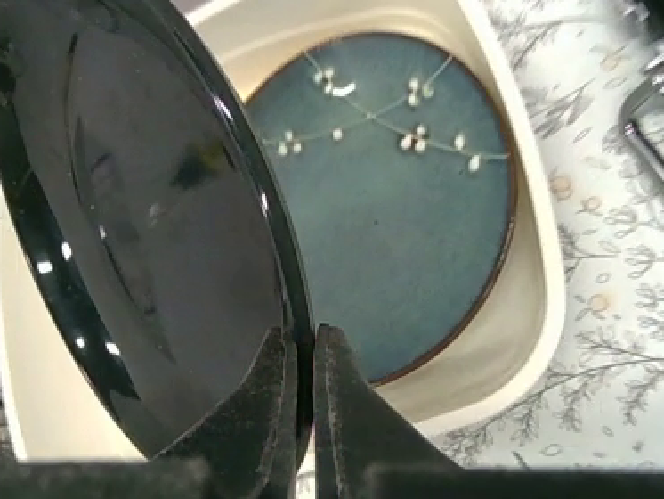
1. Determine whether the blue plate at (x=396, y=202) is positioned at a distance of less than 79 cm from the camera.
yes
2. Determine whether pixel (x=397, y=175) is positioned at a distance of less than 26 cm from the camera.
no
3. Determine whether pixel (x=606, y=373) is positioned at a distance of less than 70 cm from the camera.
yes
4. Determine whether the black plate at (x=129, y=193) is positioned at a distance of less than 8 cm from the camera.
no
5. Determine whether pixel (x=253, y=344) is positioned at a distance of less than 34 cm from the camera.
yes
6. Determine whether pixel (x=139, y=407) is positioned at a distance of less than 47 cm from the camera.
yes
